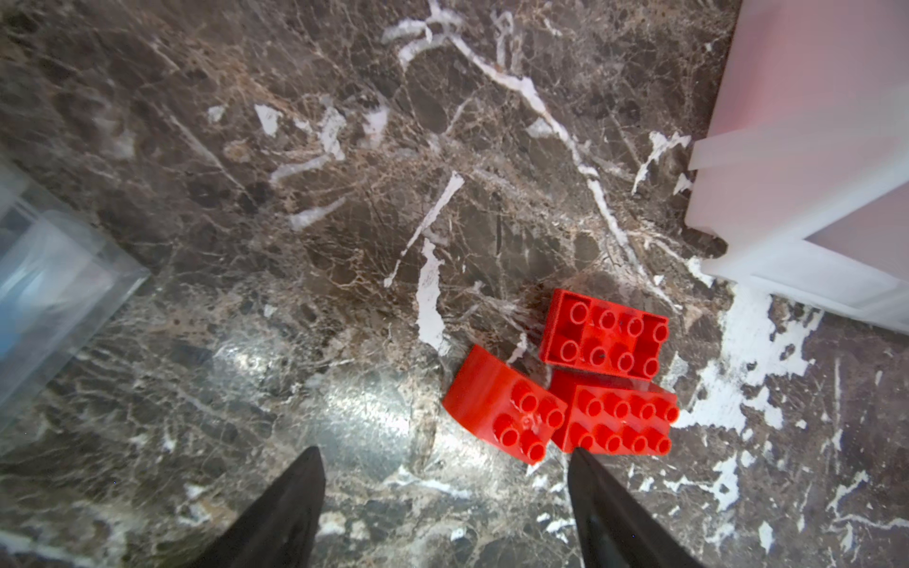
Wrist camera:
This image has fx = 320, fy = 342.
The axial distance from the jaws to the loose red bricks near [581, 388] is 0.050 metres.
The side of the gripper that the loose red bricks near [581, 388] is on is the right.
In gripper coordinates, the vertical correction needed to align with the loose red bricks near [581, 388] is 0.020 metres down.
